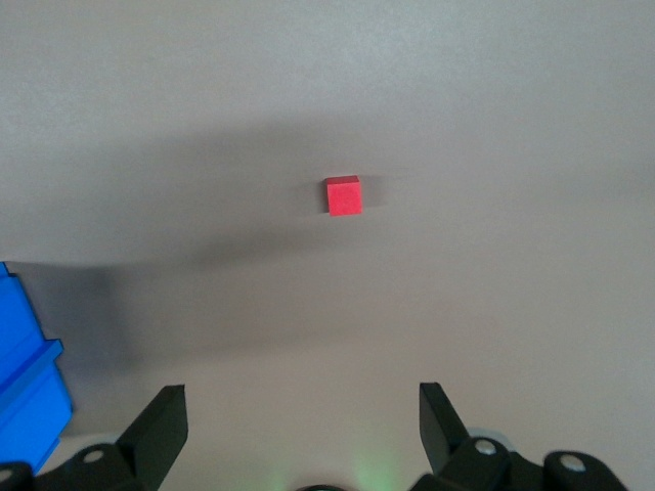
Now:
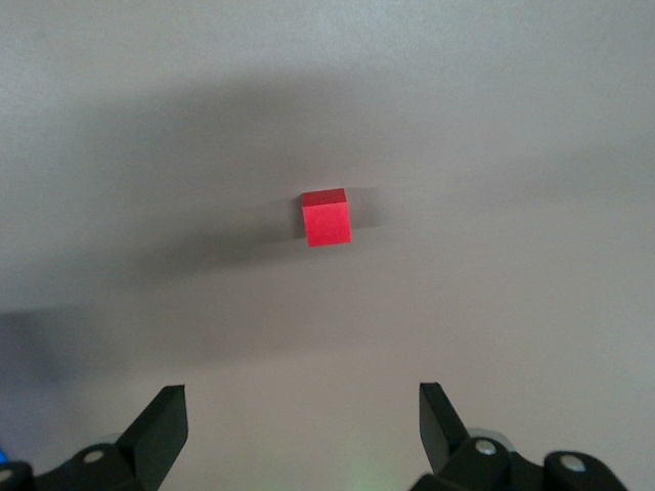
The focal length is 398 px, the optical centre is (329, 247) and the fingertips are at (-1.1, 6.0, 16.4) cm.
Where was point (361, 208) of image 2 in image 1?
[371, 190]
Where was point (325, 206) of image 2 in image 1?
[343, 184]
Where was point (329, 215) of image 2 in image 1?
[345, 192]
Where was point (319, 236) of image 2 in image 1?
[338, 208]
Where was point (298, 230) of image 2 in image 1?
[322, 207]
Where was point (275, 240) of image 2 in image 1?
[305, 214]
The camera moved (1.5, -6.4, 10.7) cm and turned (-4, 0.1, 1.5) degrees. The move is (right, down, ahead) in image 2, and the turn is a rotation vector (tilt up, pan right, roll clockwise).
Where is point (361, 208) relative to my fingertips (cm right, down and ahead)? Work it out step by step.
Match in image 1: (371, 190)
Lens distortion: small
Corrected for the turn = (371, 190) rotated by (4, -0.1, -1.5) degrees = (369, 160)
Parallax in y = 160 - 208 = -48 px
Pixels from centre = 160 - 247 = -87 px
Depth = (focal length · move down - pixels from centre · move ahead) / parallax = (398 · (-6.4) - (-87) · 10.7) / (-48) = (-2547.2 - (-930.9)) / (-48) = -1616.3 / (-48) = 33.7 cm
Right of the camera = (x - centre x) · depth / focal length = (361 - 329) · 33.7 / 398 = 2.7 cm
Down from the camera = (y - centre y) · depth / focal length = (208 - 247) · 33.7 / 398 = -3.3 cm
From the fingertips = (right, down, depth) - fingertips = (2.7, -3.3, 33.7) - (-1.1, 6.0, 16.4) = (3.8, -9.3, 17.3) cm
Would closing now pinch that exact spot? no
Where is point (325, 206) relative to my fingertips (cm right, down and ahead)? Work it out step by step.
Match in image 1: (343, 184)
Lens distortion: small
Corrected for the turn = (343, 184) rotated by (4, -0.1, -1.5) degrees = (340, 155)
Parallax in y = 155 - 206 = -51 px
Pixels from centre = 155 - 247 = -92 px
Depth = (focal length · move down - pixels from centre · move ahead) / parallax = (398 · (-6.4) - (-92) · 10.7) / (-51) = (-2547.2 - (-984.4)) / (-51) = -1562.8 / (-51) = 30.6 cm
Right of the camera = (x - centre x) · depth / focal length = (325 - 329) · 30.6 / 398 = -0.3 cm
Down from the camera = (y - centre y) · depth / focal length = (206 - 247) · 30.6 / 398 = -3.2 cm
From the fingertips = (right, down, depth) - fingertips = (-0.3, -3.2, 30.6) - (-1.1, 6.0, 16.4) = (0.8, -9.2, 14.2) cm
Would closing now pinch that exact spot? no
